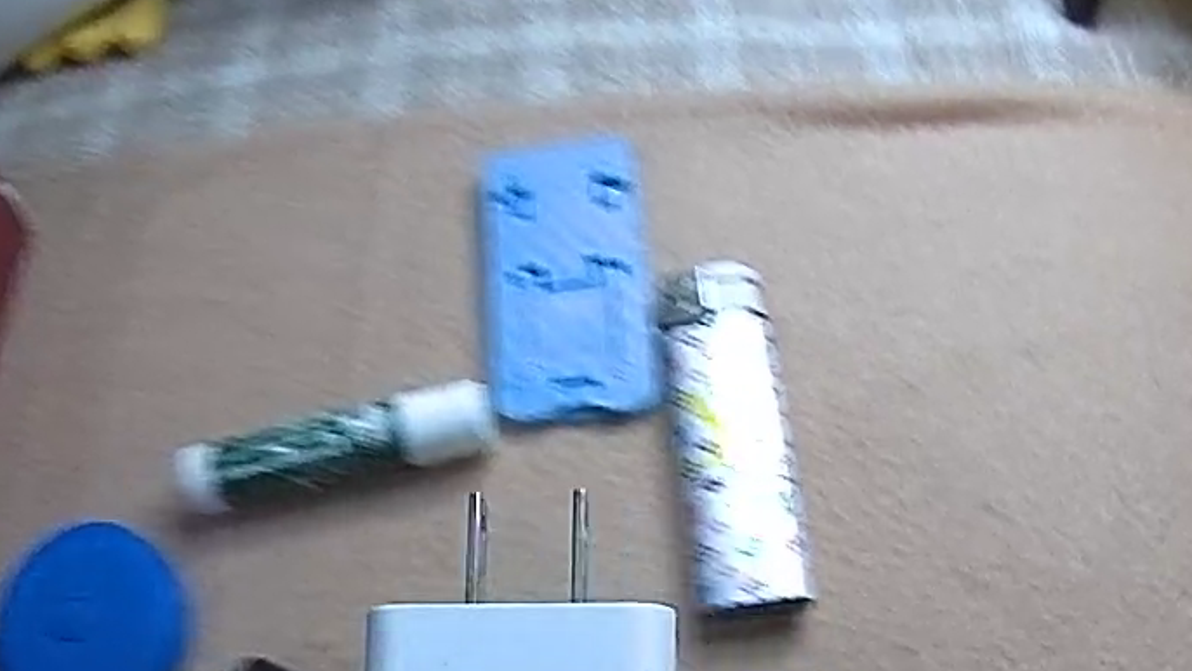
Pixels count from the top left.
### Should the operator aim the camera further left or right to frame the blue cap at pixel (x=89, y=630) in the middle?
left

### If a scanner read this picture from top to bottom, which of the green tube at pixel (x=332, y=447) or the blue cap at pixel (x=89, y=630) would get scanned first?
the green tube

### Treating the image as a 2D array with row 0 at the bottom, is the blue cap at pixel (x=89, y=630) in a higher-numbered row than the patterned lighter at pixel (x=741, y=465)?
no

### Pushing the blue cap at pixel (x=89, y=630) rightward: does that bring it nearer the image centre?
yes

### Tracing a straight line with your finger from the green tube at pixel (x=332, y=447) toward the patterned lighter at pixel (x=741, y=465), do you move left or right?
right

